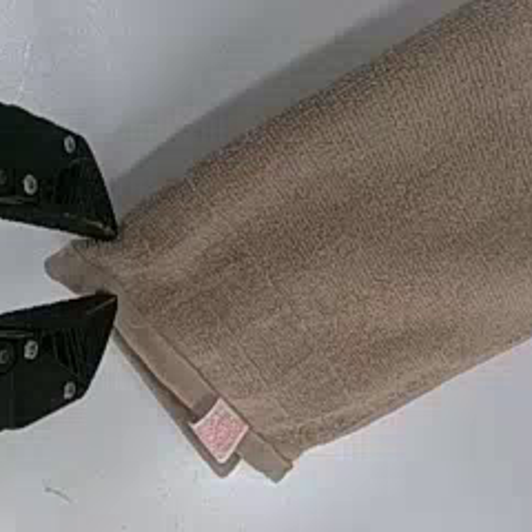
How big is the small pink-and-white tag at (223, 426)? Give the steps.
Physical span ~ 2.3 cm
Edge pixels: (205, 446), (236, 414)
Span in pixels = sqrt((236 - 205)**2 + (446 - 414)**2) = 45 px
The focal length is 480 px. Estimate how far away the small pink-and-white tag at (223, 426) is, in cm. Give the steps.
Distance from the camera = focal length * physical span / span in pixels = 480 * 2.3 / 45 = 24.5 cm
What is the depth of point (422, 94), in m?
0.19
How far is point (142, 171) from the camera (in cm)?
20.1
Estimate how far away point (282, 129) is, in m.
0.20
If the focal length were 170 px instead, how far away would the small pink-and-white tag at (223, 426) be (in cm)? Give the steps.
Distance from the camera = focal length * physical span / span in pixels = 170 * 2.3 / 45 = 8.7 cm
